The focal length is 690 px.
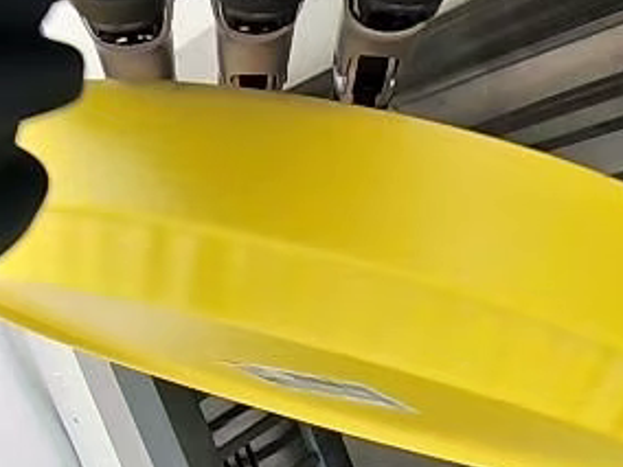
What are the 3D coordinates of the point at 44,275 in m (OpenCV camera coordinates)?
(-0.049, 0.008, 0.123)

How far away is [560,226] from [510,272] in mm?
12

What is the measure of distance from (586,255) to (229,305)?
5.5 cm

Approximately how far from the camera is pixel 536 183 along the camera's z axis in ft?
0.374

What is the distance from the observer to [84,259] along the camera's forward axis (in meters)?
0.119

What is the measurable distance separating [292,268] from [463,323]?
2.6 centimetres

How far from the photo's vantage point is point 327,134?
0.114 m

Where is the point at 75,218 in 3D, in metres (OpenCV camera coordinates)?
(-0.041, -0.003, 0.116)

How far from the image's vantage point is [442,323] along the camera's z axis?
10.6 centimetres

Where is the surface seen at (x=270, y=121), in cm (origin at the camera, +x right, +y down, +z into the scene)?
(-0.7, -1.8, 11.5)

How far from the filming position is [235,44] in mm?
142

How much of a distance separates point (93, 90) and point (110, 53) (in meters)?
0.016

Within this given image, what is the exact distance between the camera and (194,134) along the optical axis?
0.115 meters

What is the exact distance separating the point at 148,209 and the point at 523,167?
6.0cm

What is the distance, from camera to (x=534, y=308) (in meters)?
0.107

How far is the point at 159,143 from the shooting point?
0.116m

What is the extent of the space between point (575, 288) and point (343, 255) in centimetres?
3.5

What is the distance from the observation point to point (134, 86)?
0.122 m
